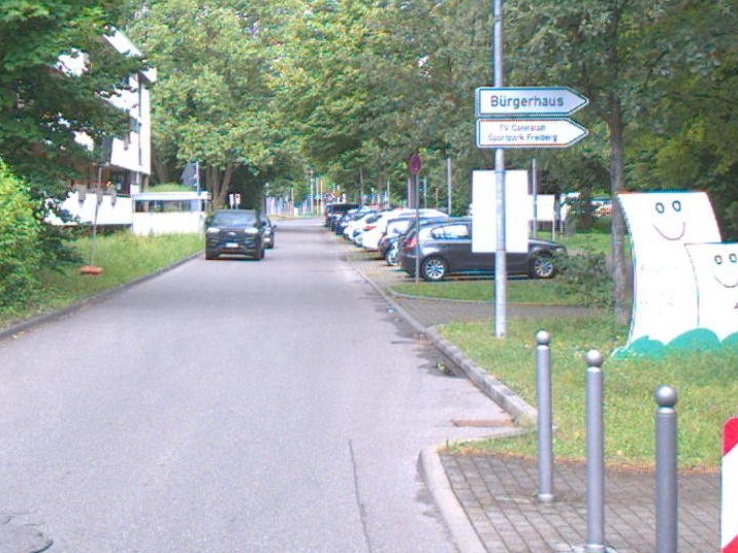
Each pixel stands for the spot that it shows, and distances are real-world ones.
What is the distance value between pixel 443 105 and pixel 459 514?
974 inches

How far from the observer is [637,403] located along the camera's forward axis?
1390 centimetres

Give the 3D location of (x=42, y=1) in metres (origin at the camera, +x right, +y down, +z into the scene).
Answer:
(-5.32, -4.30, 26.79)

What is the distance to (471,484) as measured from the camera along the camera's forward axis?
10.1 metres

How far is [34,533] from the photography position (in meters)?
8.61

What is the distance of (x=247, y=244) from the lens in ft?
195

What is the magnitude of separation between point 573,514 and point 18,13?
61.0ft

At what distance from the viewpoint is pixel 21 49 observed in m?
27.0

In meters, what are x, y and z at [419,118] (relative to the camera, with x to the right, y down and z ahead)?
(1.03, -3.10, 34.29)

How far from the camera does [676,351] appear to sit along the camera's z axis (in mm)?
17935

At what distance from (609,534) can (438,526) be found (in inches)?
37.3

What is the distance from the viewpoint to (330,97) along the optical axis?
60.5 metres

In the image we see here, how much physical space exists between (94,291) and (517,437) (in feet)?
69.3

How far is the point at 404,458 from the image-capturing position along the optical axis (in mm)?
11487

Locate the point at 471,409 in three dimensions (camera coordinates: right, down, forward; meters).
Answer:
(0.87, 1.09, 14.62)

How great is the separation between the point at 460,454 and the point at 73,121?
62.3ft

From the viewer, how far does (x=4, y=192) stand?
24.1m
